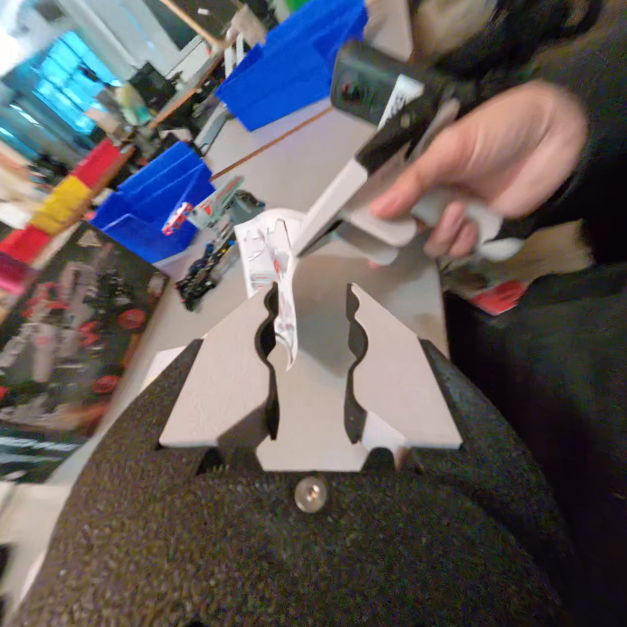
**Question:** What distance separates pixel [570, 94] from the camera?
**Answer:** 0.163 meters

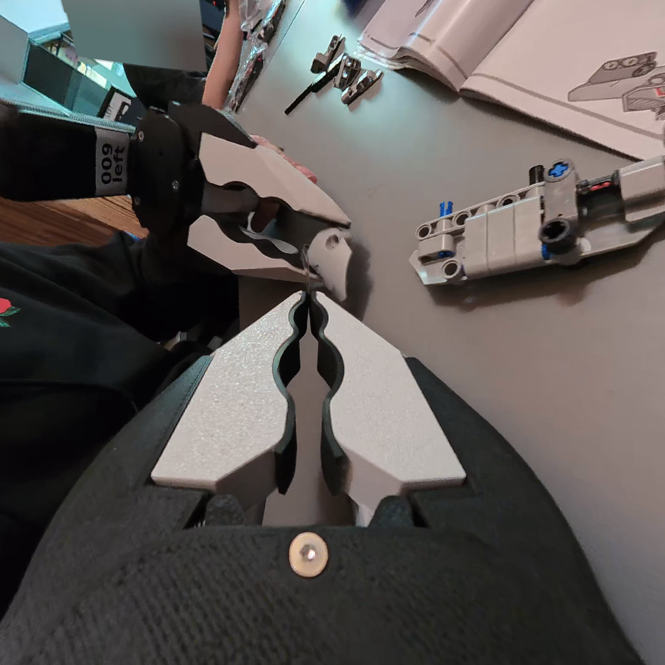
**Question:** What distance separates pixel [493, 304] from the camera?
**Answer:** 0.123 meters

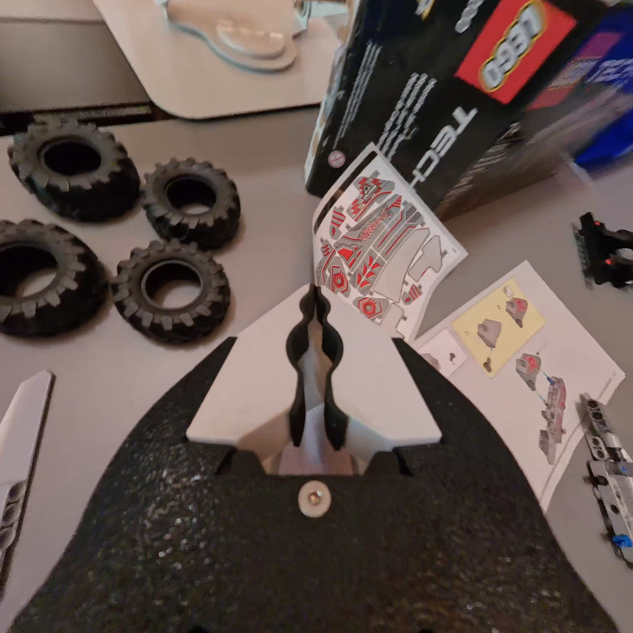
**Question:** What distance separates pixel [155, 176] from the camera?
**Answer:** 0.155 meters

